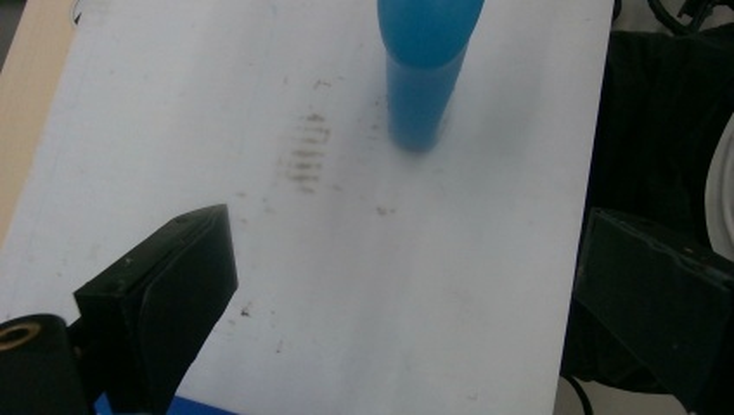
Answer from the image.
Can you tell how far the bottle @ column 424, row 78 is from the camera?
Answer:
About 19.7 cm
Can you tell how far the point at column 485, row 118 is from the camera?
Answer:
About 32.6 cm
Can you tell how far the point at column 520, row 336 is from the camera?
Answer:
About 29.7 cm
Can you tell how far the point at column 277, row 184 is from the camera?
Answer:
About 33.3 cm
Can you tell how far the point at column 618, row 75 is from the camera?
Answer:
About 41.1 cm
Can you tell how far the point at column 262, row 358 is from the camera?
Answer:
About 31.1 cm
